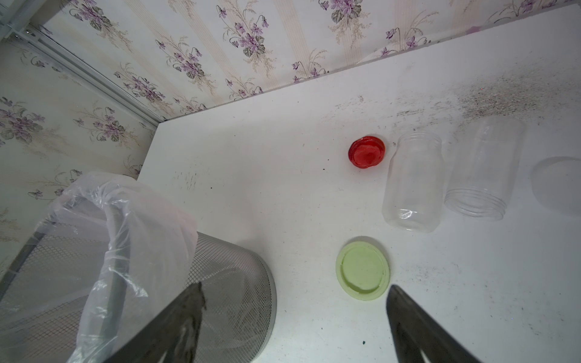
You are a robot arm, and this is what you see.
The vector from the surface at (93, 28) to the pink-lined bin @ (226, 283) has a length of 69.9 cm.
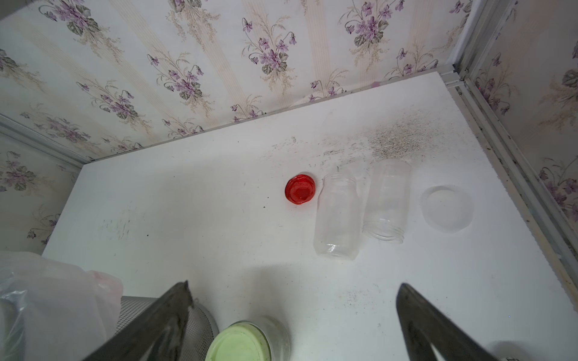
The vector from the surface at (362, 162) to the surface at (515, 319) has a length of 29.9 cm.
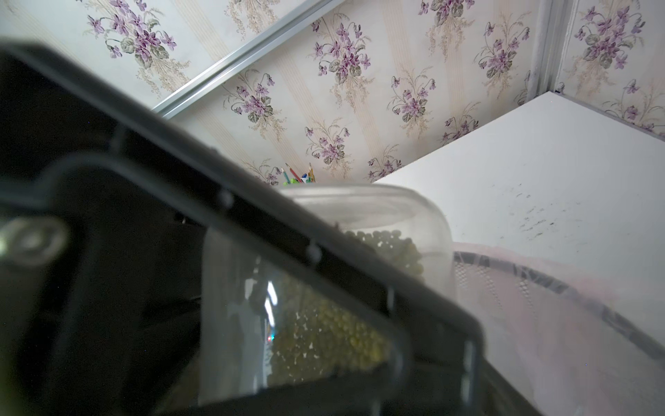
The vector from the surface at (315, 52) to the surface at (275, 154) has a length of 24.2 cm.
